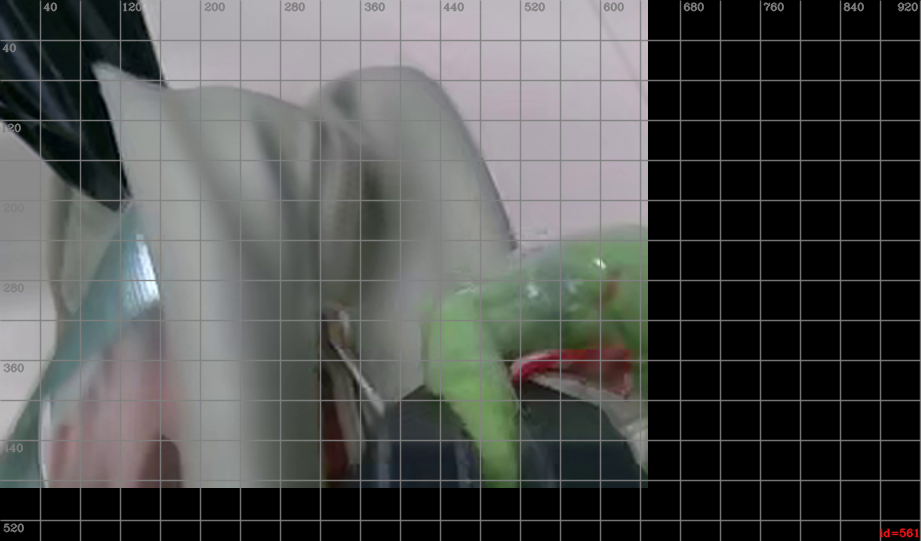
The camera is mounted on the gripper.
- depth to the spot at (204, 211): 117 mm
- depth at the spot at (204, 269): 112 mm
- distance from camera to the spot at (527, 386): 92 mm
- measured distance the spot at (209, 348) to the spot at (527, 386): 35 mm
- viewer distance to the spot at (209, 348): 105 mm
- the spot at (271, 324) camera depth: 108 mm
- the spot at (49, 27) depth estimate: 167 mm
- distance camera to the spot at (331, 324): 128 mm
